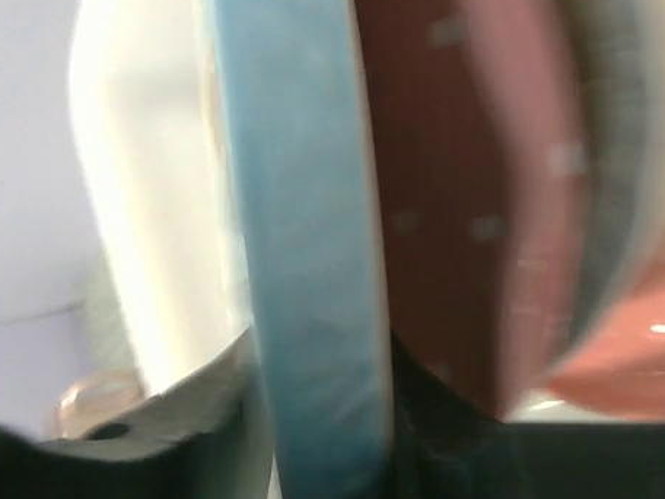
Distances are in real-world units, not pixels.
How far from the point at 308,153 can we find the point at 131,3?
0.273 metres

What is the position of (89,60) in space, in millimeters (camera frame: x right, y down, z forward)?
(-135, -105, 320)

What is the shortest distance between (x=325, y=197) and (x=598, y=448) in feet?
0.133

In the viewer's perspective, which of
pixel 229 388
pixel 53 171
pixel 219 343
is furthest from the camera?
pixel 53 171

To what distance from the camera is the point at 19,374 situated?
968 millimetres

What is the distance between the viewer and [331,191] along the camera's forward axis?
0.066 meters

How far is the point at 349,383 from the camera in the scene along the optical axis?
72mm

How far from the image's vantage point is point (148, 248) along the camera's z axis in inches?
12.34

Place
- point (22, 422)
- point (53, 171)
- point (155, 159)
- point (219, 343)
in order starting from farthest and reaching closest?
point (22, 422) → point (53, 171) → point (155, 159) → point (219, 343)

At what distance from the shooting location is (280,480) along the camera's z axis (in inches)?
2.90

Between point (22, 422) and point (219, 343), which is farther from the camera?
point (22, 422)

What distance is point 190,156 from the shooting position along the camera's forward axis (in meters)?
0.346

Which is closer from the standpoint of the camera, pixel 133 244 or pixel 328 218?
pixel 328 218

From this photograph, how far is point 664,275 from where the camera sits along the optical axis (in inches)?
7.94

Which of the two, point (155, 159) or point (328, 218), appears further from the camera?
point (155, 159)

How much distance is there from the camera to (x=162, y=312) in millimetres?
301

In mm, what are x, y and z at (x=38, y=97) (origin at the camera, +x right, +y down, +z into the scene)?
(-261, -135, 511)

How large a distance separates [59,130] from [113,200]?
303 mm

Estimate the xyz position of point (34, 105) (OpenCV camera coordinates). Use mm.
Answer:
(-270, -130, 520)

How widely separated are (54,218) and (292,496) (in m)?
0.751

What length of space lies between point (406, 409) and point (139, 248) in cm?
25.7

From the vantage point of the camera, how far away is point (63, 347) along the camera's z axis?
3.335 feet
